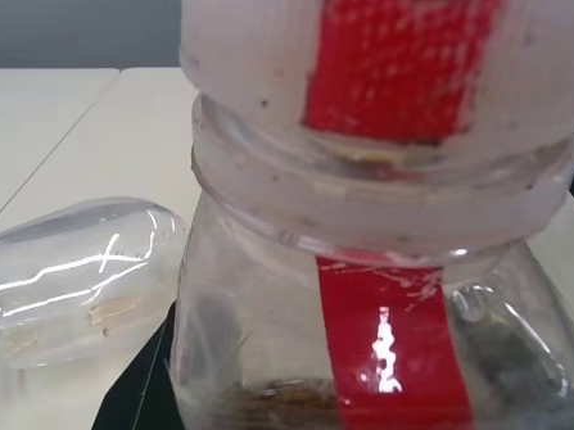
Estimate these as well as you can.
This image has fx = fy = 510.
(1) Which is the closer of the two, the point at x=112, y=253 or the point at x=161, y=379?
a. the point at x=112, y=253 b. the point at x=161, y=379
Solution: b
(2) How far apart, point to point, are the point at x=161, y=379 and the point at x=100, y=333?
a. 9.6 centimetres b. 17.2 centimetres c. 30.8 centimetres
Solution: b
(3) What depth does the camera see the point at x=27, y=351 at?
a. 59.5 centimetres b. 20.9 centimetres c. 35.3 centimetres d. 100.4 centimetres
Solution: b
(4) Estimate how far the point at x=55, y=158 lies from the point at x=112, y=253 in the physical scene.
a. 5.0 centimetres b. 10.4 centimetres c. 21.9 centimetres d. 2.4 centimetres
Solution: c
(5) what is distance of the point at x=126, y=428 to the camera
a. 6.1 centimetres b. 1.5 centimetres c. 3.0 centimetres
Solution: a
